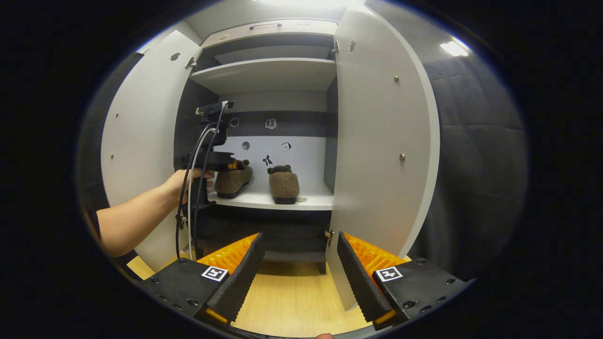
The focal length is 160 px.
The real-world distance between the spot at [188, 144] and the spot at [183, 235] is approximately 33.6 centimetres.
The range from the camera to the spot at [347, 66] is 22.5 centimetres.
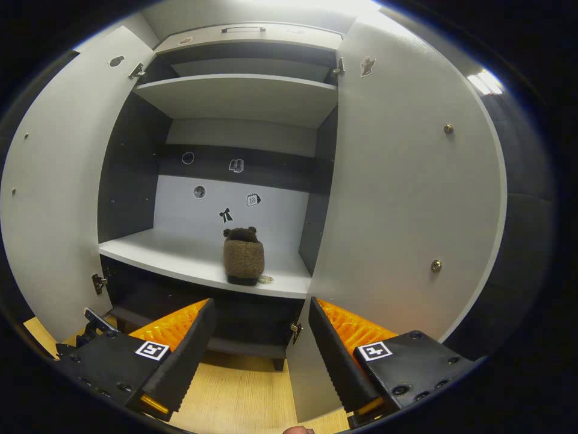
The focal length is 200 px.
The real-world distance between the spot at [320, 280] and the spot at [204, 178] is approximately 46.7 centimetres.
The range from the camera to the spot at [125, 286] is 34.4 centimetres.
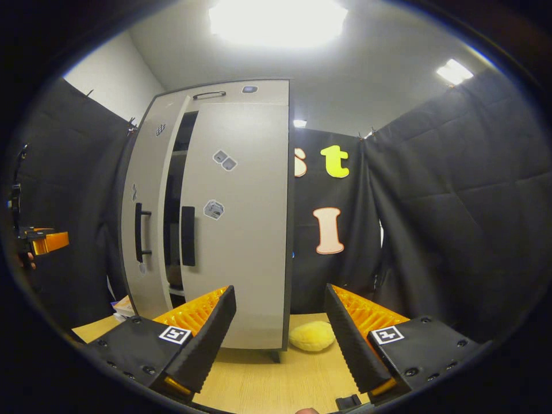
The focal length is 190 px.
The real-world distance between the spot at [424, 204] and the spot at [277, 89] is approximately 84.0 centimetres.
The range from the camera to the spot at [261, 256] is 39.0 centimetres.
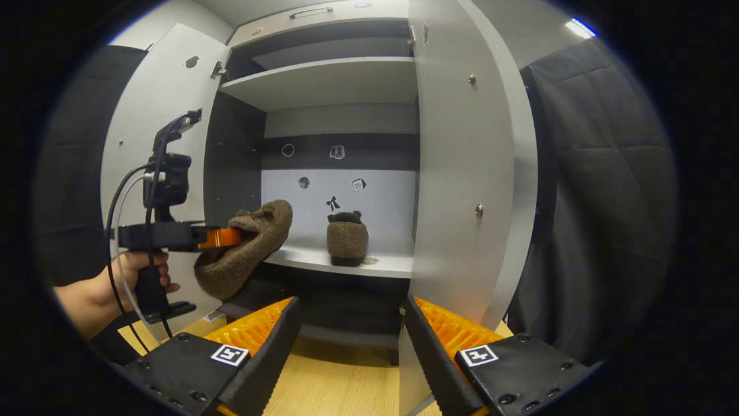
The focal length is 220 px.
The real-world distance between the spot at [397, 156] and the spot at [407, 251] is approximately 30.5 centimetres.
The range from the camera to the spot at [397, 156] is 59.3 centimetres.
